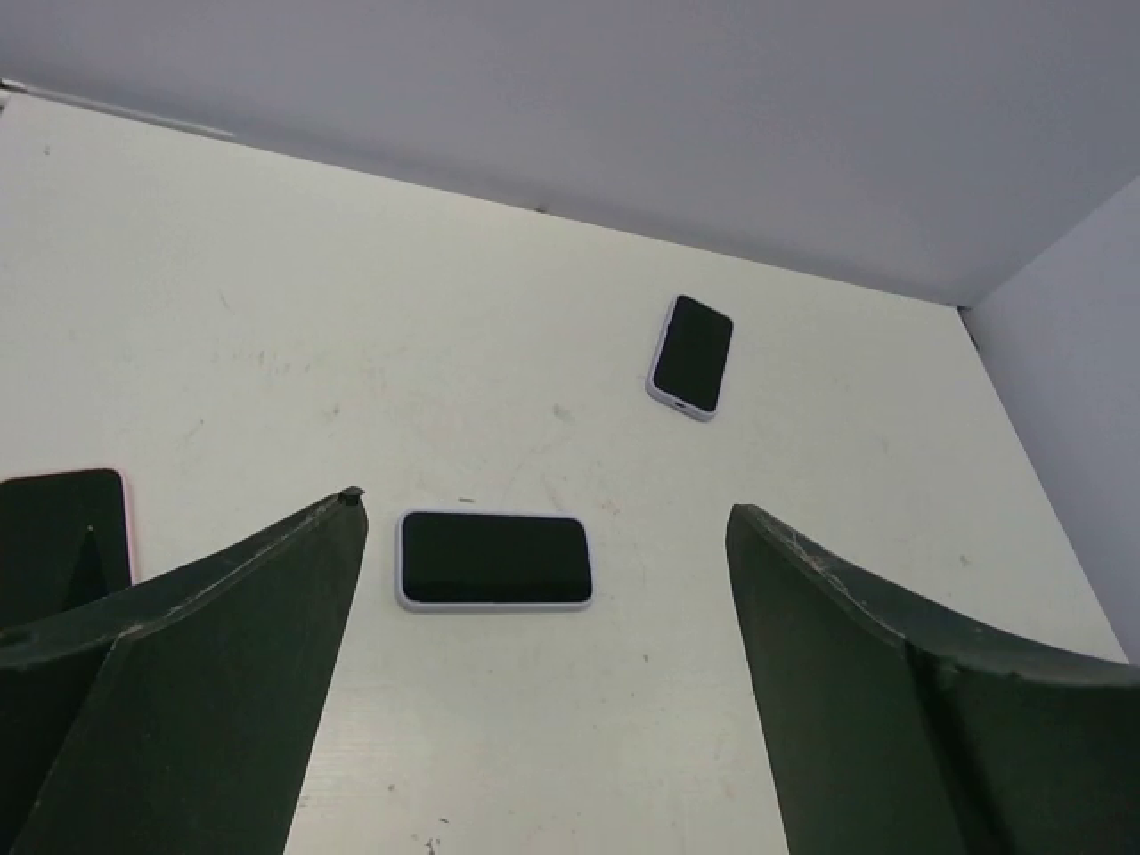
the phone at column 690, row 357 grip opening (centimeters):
7.1
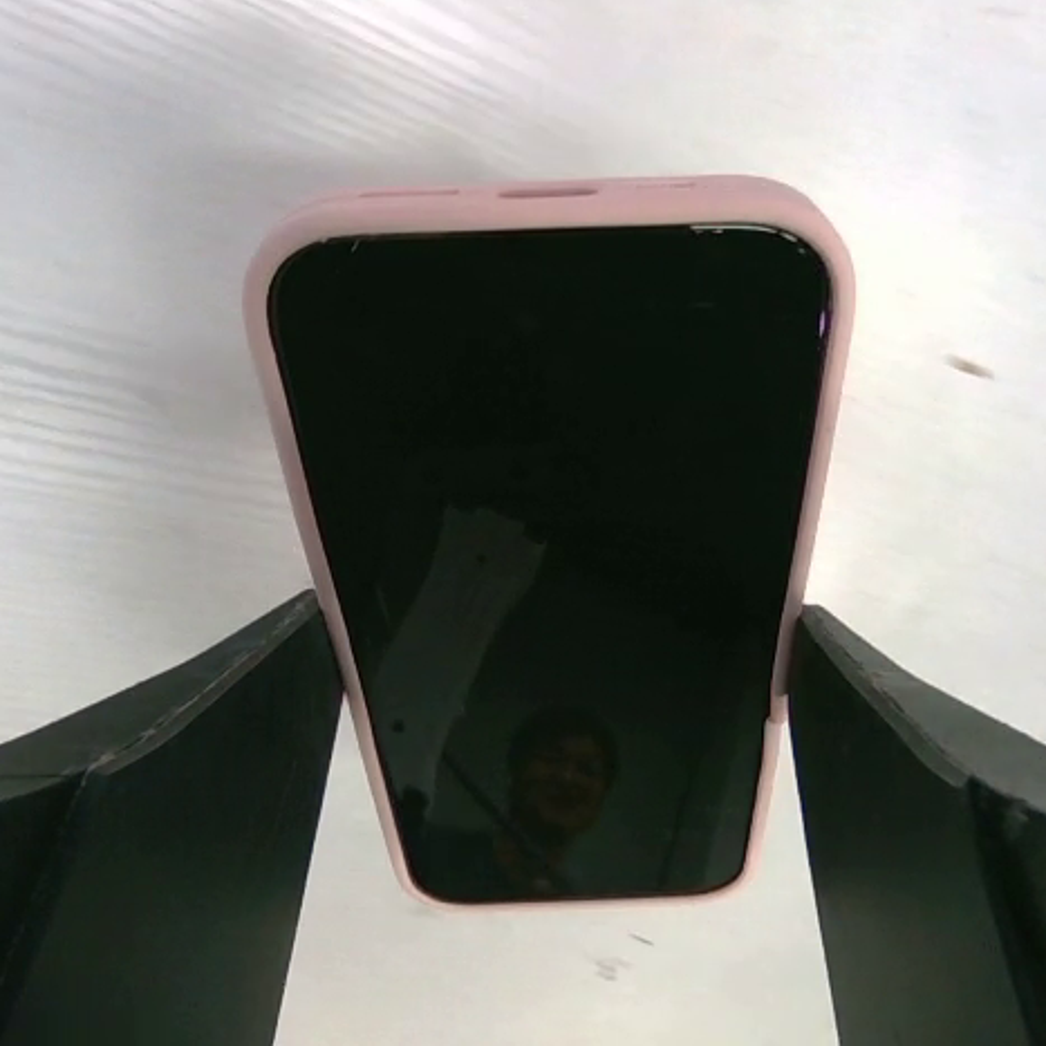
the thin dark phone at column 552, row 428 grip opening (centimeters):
6.9
